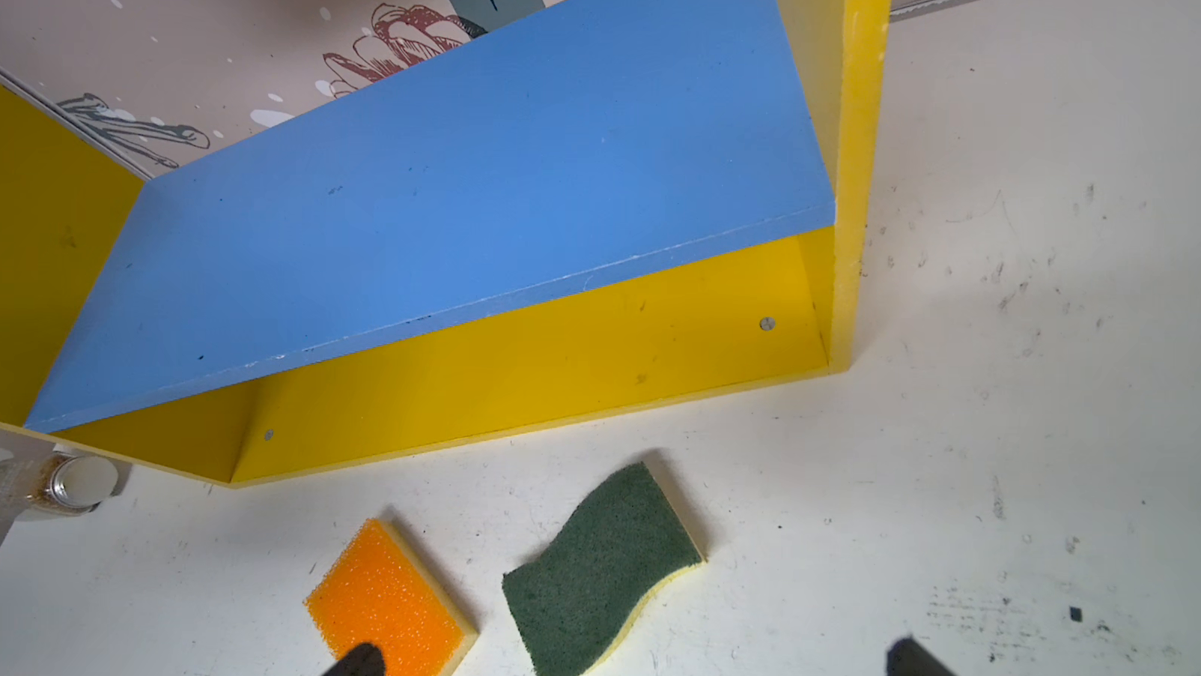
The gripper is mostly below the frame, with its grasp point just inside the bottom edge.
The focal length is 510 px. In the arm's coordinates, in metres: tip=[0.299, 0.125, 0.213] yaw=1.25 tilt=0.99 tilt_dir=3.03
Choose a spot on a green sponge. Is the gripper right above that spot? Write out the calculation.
Green sponge: pixel (619, 548)
Where the gripper would land: (748, 665)
Error right in the picture ≈ -0.064 m
Error up in the picture ≈ 0.056 m
Picture right, in the arm's axes = (cos(yaw), sin(yaw)) = (cos(1.25), sin(1.25)) = (0.315, 0.949)
Picture up, in the arm's axes = (-sin(yaw), cos(yaw)) = (-0.949, 0.315)
Move = error right × picture right + error up × picture up = -0.064 × (0.315, 0.949) + 0.056 × (-0.949, 0.315) = (-0.073, -0.043) m
Goal = tip + move = (0.299, 0.125) + (-0.073, -0.043) = (0.226, 0.082) m
Distance to move = √((-0.073)² + (-0.043)²) = 0.085 m
Lined up (within 0.02 m)? 0.085 ≥ 0.02, so no
